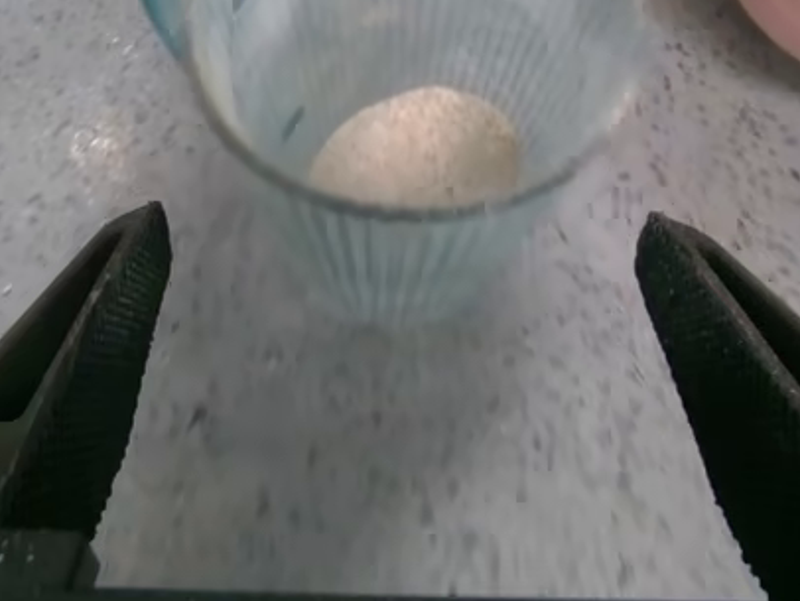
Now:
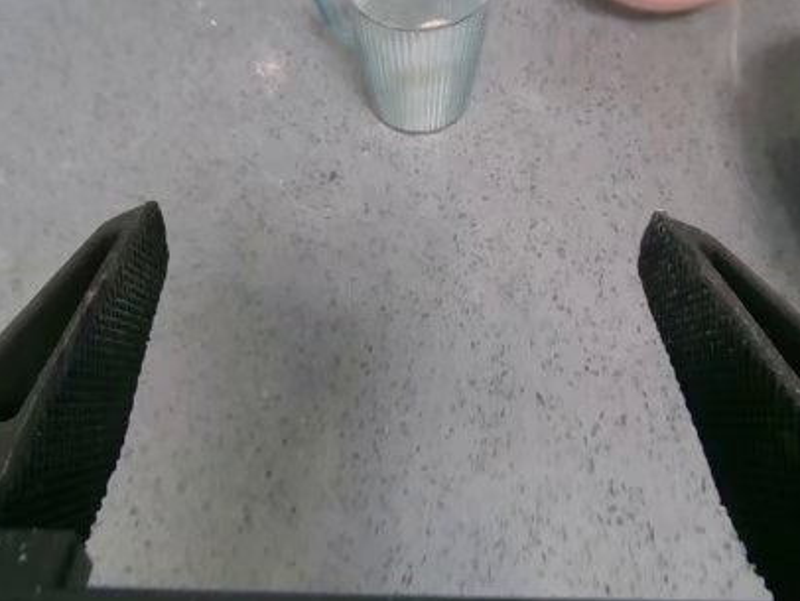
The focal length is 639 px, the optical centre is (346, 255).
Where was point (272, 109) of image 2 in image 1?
hidden
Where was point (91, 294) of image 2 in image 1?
on the gripper
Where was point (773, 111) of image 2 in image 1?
out of view
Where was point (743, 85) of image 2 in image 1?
out of view
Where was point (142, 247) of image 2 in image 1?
on the gripper
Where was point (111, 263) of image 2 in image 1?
on the gripper
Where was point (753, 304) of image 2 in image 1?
on the gripper
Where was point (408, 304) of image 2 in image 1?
out of view
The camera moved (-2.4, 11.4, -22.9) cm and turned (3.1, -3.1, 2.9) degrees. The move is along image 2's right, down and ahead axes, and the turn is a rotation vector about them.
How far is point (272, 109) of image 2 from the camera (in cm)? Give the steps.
Match in image 1: hidden, so can't triangulate
Depth: about 45.2 cm
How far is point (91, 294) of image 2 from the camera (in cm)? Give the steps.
Match in image 1: it moves with the camera, so can't triangulate
Depth: about 9.2 cm
